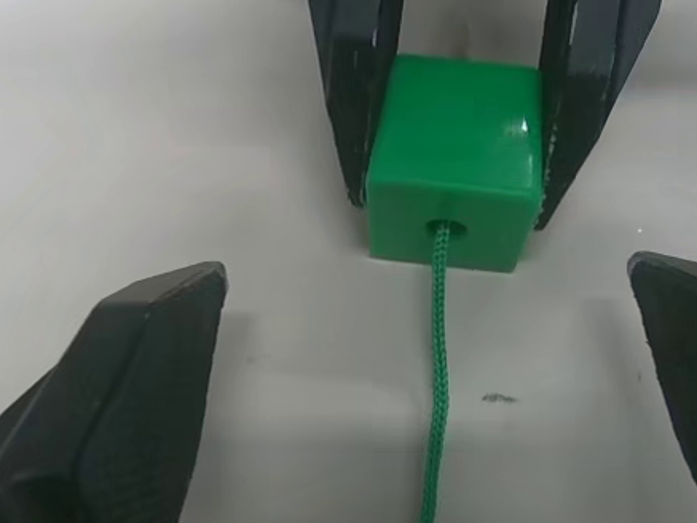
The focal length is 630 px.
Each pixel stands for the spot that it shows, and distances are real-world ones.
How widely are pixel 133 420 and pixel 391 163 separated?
2.19 inches

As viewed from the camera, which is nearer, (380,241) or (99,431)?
(99,431)

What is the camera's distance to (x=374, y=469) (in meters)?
0.102

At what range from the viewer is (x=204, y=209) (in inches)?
5.01

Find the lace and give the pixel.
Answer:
[437,431]

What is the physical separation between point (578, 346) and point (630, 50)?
0.050 m

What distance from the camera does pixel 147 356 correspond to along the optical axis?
70 mm

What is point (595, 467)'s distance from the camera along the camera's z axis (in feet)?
0.322

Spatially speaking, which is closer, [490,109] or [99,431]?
[99,431]

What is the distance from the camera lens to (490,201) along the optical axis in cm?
10.0

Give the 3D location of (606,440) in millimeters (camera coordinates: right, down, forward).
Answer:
(41, 28, 100)

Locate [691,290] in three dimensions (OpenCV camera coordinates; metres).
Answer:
(0.045, 0.004, 0.081)

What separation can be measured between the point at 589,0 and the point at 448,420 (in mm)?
72

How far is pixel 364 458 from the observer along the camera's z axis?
0.103m

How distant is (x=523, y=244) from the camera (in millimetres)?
108

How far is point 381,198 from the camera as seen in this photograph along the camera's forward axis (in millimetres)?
104

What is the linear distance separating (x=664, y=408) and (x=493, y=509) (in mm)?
32
